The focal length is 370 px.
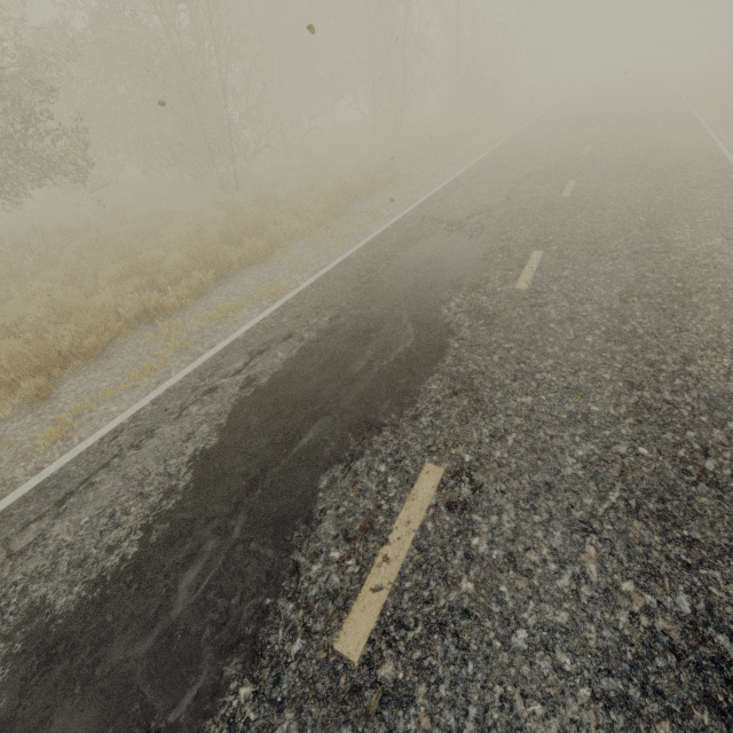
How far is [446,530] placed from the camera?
2.72m

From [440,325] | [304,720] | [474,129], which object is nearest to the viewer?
[304,720]

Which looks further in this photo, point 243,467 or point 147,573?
point 243,467

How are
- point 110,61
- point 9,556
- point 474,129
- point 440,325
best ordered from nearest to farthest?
point 9,556 < point 440,325 < point 110,61 < point 474,129

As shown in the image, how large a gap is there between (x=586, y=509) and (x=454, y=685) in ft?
5.02

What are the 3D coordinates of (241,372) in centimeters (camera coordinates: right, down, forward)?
(-161, 8, 471)

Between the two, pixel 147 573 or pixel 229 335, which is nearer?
pixel 147 573

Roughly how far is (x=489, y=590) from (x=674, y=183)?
1071 centimetres

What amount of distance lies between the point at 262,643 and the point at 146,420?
2.93 m

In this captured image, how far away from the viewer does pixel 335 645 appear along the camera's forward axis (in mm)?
2236

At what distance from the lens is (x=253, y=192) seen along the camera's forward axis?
12469mm

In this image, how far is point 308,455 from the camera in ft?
11.3

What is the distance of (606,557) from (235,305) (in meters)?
6.39

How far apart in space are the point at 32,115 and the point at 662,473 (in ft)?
44.6

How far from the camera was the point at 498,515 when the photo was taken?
276 centimetres

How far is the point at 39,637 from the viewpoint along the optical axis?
98.3 inches

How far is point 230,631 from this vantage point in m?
2.37

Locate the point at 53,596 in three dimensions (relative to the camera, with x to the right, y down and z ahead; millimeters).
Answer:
(-2322, 1702, 2717)

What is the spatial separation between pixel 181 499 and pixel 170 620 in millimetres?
990

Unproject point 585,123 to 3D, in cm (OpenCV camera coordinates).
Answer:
(1018, -1130, 1702)

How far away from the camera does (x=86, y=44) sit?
13297 millimetres

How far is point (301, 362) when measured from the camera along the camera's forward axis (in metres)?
4.69

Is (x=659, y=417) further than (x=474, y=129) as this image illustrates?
No
